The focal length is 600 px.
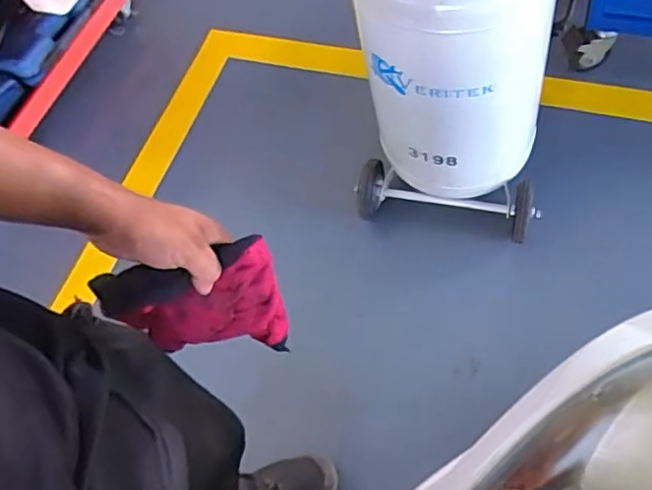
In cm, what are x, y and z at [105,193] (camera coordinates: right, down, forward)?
(-17.0, -4.4, 51.4)

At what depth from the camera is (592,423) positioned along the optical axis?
23.77 inches

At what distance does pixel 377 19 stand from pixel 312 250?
0.69 m

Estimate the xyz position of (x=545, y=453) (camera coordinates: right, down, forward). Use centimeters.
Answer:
(23.5, 21.9, 62.2)

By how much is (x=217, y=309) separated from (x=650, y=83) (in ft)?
4.53

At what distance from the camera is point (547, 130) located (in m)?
1.50

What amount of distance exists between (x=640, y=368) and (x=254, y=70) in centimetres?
150.8

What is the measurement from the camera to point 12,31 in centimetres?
173.7

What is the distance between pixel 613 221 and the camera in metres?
1.45

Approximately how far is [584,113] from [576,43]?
18.4 centimetres

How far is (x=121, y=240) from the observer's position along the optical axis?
525 millimetres

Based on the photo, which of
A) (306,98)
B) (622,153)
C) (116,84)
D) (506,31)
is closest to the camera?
(506,31)

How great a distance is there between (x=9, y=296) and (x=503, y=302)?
1.17 m

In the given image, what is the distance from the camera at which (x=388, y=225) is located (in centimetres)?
148.7

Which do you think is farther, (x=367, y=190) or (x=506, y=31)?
(x=367, y=190)

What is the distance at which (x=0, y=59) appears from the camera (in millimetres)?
1643

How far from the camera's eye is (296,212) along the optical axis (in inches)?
62.61

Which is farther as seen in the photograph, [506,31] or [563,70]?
[563,70]

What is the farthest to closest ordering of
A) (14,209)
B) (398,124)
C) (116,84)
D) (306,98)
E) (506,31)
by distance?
(116,84) > (306,98) > (398,124) > (506,31) > (14,209)

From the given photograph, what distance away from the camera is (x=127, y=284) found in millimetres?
591

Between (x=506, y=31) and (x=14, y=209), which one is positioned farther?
(x=506, y=31)

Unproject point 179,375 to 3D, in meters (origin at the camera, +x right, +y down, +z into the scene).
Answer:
(-0.168, 0.153, 0.784)

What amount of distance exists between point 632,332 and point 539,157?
33.66 inches
